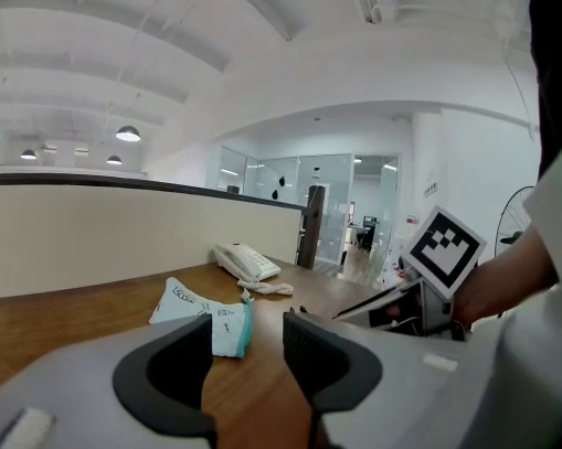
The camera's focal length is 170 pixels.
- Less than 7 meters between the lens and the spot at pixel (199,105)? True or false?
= True.
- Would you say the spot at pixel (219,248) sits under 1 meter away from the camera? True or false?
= True.
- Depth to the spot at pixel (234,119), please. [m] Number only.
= 2.43
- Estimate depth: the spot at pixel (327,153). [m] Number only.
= 3.60
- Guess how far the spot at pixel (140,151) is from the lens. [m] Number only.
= 3.77
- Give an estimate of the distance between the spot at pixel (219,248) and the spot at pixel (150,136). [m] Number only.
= 5.67
